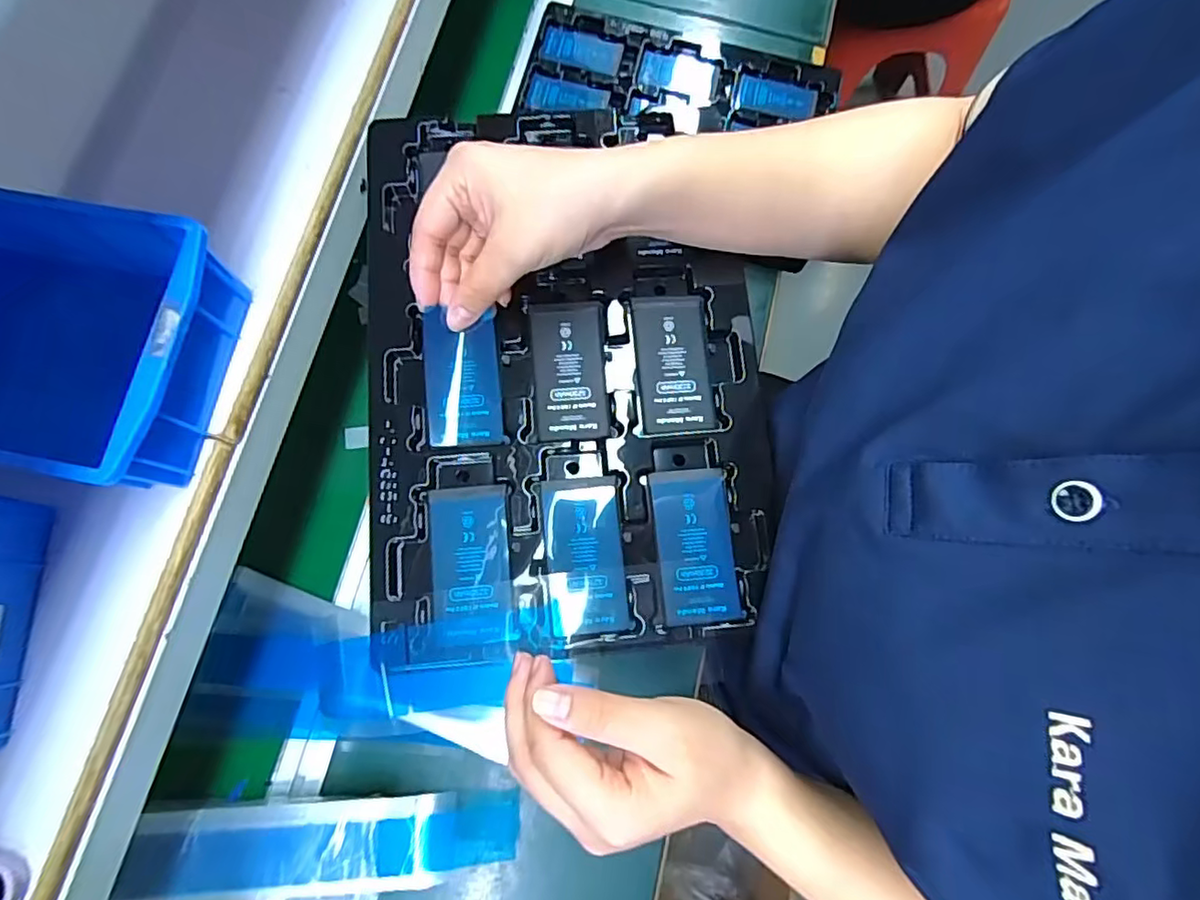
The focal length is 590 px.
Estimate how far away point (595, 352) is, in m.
0.34
